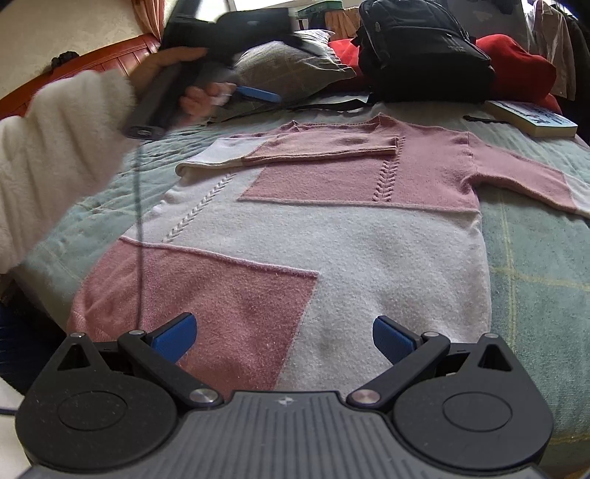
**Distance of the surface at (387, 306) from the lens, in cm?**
From the viewpoint of this photo, the surface at (387, 306) is 19.3 cm away.

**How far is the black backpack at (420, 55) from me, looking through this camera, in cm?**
The black backpack at (420, 55) is at a depth of 42.6 cm.

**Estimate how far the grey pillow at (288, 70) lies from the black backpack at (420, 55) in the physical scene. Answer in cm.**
The vector from the black backpack at (420, 55) to the grey pillow at (288, 70) has a length of 36.6 cm.

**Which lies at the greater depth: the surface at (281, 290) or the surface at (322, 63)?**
Between the surface at (281, 290) and the surface at (322, 63), the greater distance from the camera belongs to the surface at (322, 63).

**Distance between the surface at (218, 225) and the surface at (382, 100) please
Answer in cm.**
Taking depth into account, the surface at (218, 225) and the surface at (382, 100) are 55.6 cm apart.

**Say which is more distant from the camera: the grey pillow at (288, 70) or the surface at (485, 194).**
Comparing the grey pillow at (288, 70) with the surface at (485, 194), the object at greater depth is the grey pillow at (288, 70).

